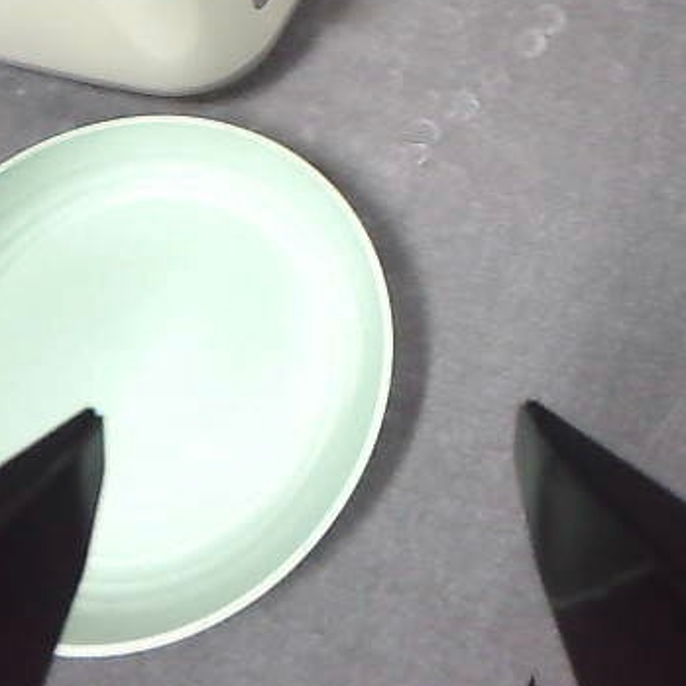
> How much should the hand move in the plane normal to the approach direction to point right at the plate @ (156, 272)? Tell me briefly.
It's 2.5 inches left and 3.1 inches down.
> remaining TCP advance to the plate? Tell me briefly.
About 8.9 inches.
